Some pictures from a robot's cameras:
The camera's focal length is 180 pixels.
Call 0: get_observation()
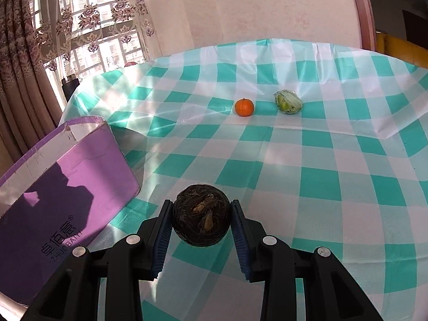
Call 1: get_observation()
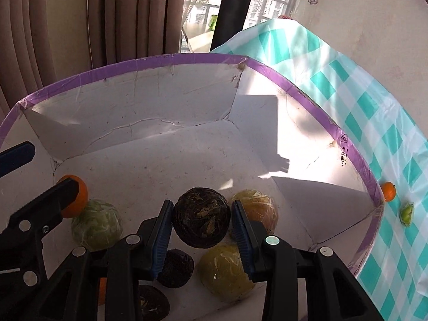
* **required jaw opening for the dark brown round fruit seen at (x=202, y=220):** 35 millimeters
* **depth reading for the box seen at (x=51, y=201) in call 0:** 150 millimeters
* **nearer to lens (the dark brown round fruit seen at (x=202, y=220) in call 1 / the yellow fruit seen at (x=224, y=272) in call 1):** the dark brown round fruit
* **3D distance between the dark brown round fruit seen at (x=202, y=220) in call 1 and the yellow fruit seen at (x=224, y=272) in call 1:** 78 millimeters
